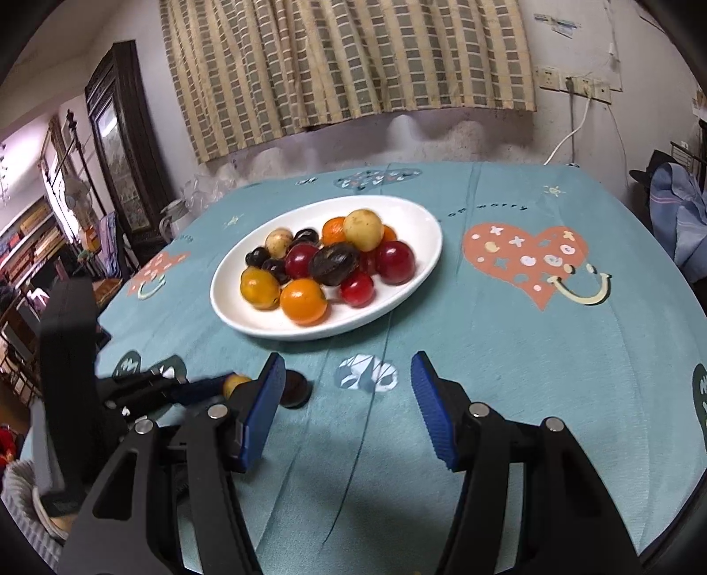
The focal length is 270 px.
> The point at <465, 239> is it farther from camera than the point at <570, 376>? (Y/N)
Y
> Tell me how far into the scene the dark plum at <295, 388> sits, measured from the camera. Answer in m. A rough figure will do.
0.17
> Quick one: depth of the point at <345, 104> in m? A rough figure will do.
0.74
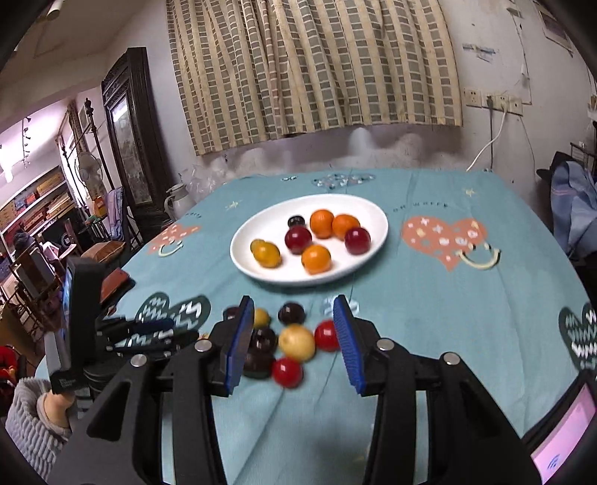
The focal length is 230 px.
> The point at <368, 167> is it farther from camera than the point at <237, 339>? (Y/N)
Y
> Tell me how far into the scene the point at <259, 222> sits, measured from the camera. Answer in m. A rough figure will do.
0.45
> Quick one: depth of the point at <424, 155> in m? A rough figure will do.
0.91
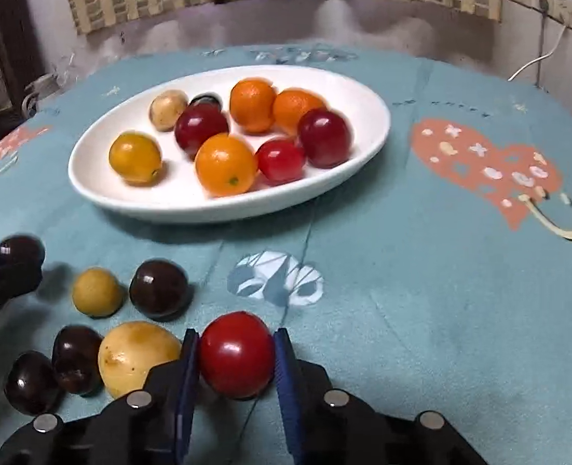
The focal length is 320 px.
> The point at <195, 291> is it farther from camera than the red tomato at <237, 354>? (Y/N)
Y
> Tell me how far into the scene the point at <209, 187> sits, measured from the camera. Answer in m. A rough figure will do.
0.18
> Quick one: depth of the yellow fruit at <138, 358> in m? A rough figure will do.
0.10
